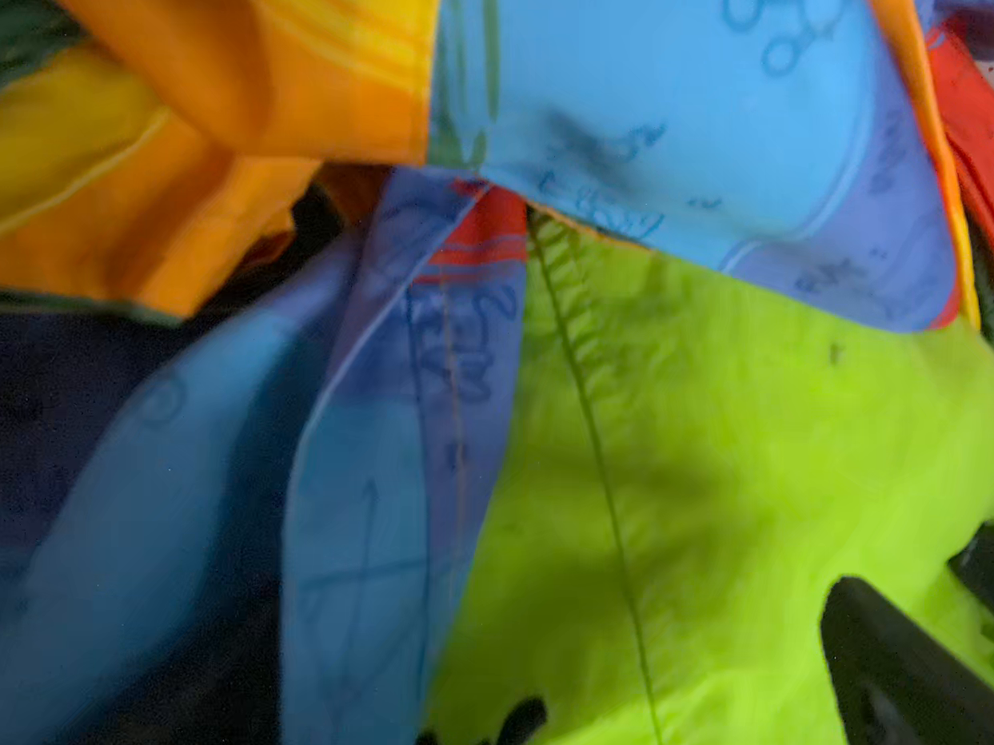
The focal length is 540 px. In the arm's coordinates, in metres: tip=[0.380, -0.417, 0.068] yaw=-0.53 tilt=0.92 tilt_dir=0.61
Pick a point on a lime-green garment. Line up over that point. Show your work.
Lime-green garment: pixel (753, 448)
Going straight down, the gripper lands at: (538, 611)
Error right in the picture ~ 0.039 m
Error up in the picture ~ 0.028 m
Picture right, in the arm's axes = (cos(yaw), sin(yaw)) = (cos(-0.53), sin(-0.53)) = (0.863, -0.506)
Picture up, in the arm's axes = (-sin(yaw), cos(yaw)) = (0.506, 0.863)
Move = error right * picture right + error up * picture up = 0.039 * (0.863, -0.506) + 0.028 * (0.506, 0.863) = (0.048, 0.004) m
Target = tip + move = (0.380, -0.417) + (0.048, 0.004) = (0.428, -0.413) m
Distance to move = sqrt(0.048**2 + 0.004**2) = 0.048 m
Already lined up (within 0.02 m)? 0.048 >= 0.02, so no
